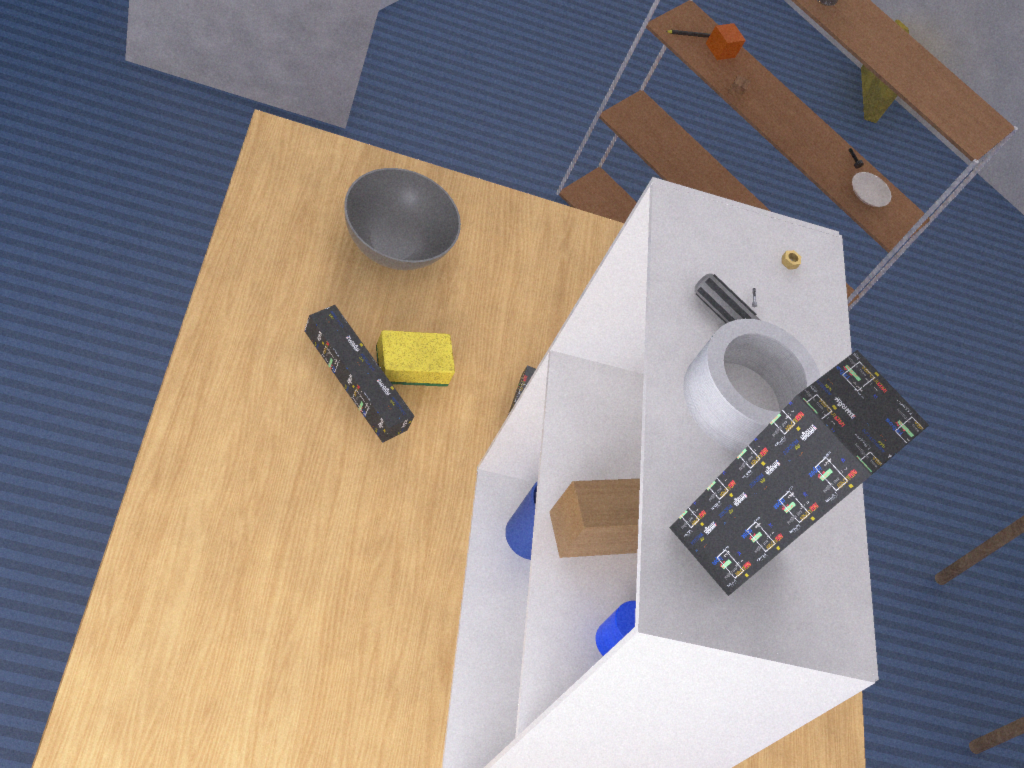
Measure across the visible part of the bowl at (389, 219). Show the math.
Actual size ≈ 16.5 cm
Opposite edges: (345, 219), (459, 219)
Apparent size = 459 - 345 = 114 px
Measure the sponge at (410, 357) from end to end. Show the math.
Actual size ≈ 10.4 cm
Opposite edges: (377, 356), (453, 360)
Apparent size = √((453 - 377)² + (360 - 356)²) = 76 px
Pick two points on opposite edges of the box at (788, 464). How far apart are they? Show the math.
Actual size ≈ 6.9 cm
Opposite edges: (761, 432), (828, 511)
Apparent size = √((828 - 761)² + (511 - 432)²) = 104 px
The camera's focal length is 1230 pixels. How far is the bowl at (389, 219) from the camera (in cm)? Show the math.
Depth = focal length · actual size / apparent size = 1230 · 16.5 / 114 = 178.0 cm
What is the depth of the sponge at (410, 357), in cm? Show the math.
Depth = focal length · actual size / apparent size = 1230 · 10.4 / 76 = 168.3 cm
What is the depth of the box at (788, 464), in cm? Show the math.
Depth = focal length · actual size / apparent size = 1230 · 6.9 / 104 = 81.6 cm
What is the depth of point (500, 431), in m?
1.562
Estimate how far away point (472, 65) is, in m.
3.201
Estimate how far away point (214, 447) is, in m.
1.550
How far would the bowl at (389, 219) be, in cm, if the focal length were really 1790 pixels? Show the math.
Depth = focal length · actual size / apparent size = 1790 · 16.5 / 114 = 259.1 cm
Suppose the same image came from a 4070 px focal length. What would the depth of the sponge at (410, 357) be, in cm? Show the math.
Depth = focal length · actual size / apparent size = 4070 · 10.4 / 76 = 556.9 cm
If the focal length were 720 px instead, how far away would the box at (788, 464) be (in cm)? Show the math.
Depth = focal length · actual size / apparent size = 720 · 6.9 / 104 = 47.8 cm
